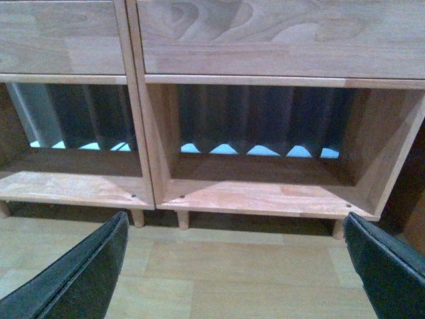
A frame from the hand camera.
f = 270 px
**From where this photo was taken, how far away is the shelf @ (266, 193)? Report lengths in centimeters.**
77.9 centimeters

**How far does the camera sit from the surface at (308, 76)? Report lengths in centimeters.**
49.8 centimeters

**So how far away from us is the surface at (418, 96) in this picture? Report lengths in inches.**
20.3 inches

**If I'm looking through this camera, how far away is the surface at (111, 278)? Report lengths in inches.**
3.4 inches

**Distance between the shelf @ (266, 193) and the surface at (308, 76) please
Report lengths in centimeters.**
37.9 centimeters

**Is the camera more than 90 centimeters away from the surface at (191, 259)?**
No

